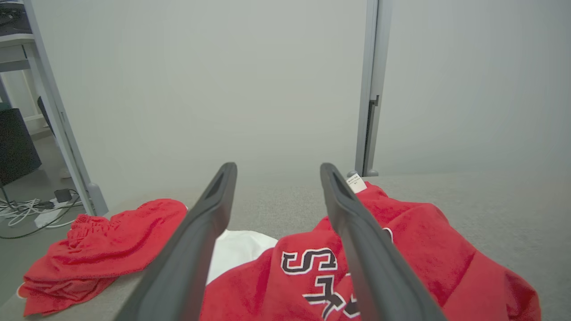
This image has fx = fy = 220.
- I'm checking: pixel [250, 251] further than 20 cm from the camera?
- yes
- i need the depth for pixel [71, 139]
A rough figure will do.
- 74 cm.
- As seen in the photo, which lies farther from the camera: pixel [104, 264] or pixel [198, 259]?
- It would be pixel [104, 264].
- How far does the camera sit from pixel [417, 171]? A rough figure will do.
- Looks like 79 cm.
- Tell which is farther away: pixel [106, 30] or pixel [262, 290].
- Looks like pixel [106, 30].
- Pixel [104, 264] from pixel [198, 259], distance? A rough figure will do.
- They're about 28 cm apart.
